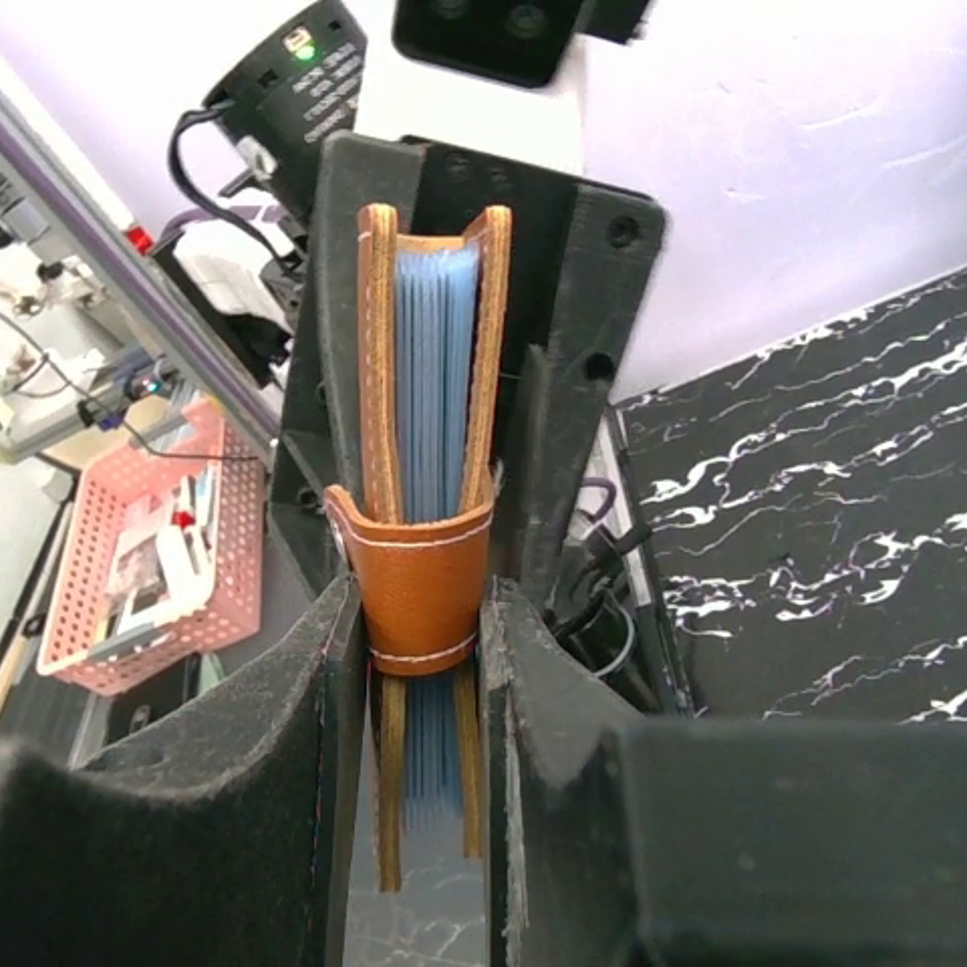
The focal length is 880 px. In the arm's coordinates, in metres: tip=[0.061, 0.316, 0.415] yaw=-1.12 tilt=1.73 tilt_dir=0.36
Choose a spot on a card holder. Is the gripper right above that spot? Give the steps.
Card holder: at (413, 585)
Where the gripper would land: (423, 595)
Offset right in the picture ≈ 0.006 m
Offset up in the picture ≈ -0.012 m
Picture right, in the arm's axes = (cos(yaw), sin(yaw)) = (cos(-1.12), sin(-1.12)) = (0.436, -0.900)
Picture up, in the arm's axes = (-sin(yaw), cos(yaw)) = (0.900, 0.436)
Move = offset right × picture right + offset up × picture up = 0.006 × (0.436, -0.900) + (-0.012) × (0.900, 0.436) = (-0.008, -0.011) m
New position = tip + move = (0.061, 0.316) + (-0.008, -0.011) = (0.053, 0.305) m
Distance to move = √((-0.008)² + (-0.011)²) = 0.014 m
Lined up (within 0.02 m)? 0.014 < 0.02, so yes
